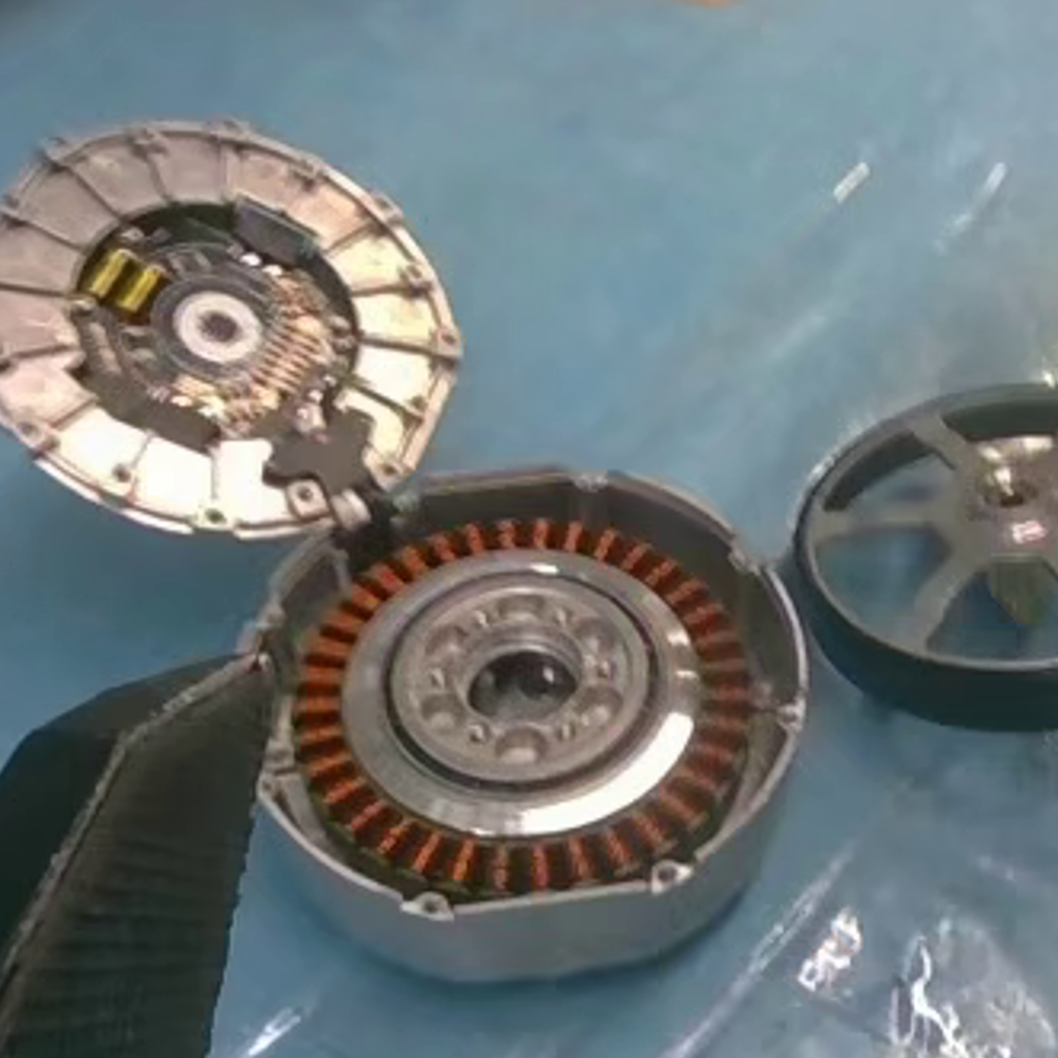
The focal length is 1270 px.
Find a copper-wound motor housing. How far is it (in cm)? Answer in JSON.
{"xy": [538, 723], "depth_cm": 20.3}
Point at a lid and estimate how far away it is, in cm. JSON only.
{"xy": [206, 324], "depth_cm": 24.3}
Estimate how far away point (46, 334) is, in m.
0.227
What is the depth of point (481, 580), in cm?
22.4
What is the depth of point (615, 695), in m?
0.206
